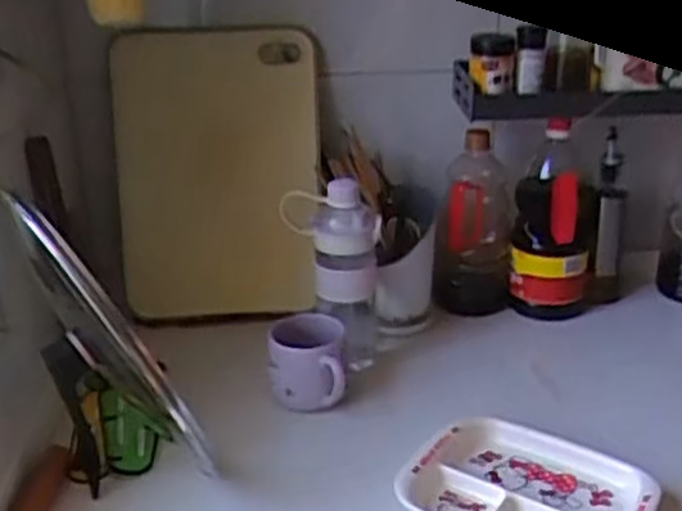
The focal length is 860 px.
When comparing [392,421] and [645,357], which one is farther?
[645,357]

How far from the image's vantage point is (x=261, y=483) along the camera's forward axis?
0.89 meters

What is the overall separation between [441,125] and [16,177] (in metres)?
0.61

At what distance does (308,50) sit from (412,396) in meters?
0.43

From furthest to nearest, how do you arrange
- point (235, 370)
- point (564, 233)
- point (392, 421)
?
1. point (235, 370)
2. point (564, 233)
3. point (392, 421)

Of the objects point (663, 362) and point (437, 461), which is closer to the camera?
point (437, 461)

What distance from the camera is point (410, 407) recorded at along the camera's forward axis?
994mm

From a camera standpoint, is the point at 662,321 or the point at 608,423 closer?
the point at 608,423

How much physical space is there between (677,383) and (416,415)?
355 millimetres

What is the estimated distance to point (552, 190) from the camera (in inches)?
42.79

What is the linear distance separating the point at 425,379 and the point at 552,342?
202 mm

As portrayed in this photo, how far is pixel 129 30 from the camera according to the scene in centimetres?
93.6

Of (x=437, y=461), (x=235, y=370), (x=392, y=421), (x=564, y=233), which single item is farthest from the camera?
(x=235, y=370)

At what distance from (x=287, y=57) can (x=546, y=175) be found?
14.19 inches

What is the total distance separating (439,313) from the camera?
113.6 centimetres

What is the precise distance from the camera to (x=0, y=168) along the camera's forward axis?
3.170 feet

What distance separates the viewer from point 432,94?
1.23 metres

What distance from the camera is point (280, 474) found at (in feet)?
2.95

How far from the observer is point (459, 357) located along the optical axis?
1075 millimetres

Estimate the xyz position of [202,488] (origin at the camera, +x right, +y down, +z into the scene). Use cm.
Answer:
(-14.0, 23.5, 86.5)

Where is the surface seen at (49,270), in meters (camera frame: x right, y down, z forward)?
(-0.257, 0.013, 0.759)

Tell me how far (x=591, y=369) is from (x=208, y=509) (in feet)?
1.72

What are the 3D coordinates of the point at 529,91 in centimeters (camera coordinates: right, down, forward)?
(22.7, -19.7, 102.6)
